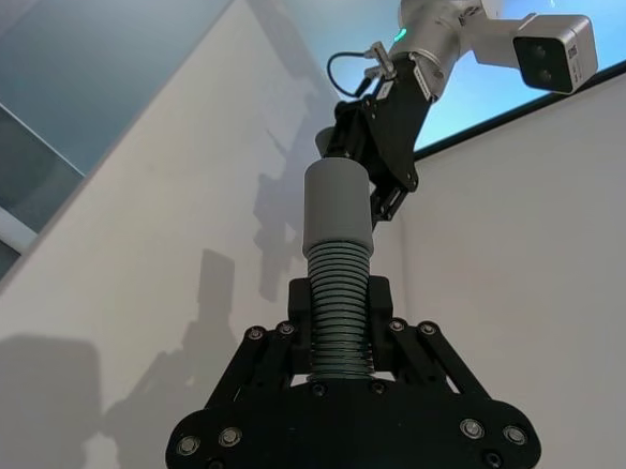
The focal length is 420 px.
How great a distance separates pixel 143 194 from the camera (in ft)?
1.034

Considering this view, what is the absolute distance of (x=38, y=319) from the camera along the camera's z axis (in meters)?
0.210

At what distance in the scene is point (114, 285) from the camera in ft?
0.863

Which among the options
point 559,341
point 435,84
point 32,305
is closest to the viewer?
point 32,305

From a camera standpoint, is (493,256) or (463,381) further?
(493,256)

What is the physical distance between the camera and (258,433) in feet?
0.355

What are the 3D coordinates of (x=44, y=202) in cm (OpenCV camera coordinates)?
(-75.3, -8.9, 118.9)

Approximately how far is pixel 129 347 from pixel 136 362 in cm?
1.0

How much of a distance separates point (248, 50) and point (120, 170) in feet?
1.093

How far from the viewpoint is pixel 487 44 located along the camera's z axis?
0.337 metres

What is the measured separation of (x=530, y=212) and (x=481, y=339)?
0.854 ft

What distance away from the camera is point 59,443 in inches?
7.88

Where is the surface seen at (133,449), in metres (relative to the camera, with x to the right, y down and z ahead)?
(-0.101, 0.121, 0.235)

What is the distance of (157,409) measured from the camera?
0.852ft

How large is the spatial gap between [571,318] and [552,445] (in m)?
0.184

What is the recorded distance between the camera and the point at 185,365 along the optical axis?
11.72 inches

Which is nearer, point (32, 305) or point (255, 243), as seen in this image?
point (32, 305)

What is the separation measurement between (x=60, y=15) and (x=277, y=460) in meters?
1.228

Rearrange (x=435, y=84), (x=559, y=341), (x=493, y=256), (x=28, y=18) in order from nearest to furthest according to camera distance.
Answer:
(x=435, y=84)
(x=559, y=341)
(x=493, y=256)
(x=28, y=18)

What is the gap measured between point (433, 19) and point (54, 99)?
3.706 ft

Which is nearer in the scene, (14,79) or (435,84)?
(435,84)

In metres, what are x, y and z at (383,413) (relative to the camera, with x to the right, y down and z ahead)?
(0.019, 0.048, 0.111)

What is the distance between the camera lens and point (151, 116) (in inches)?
13.72
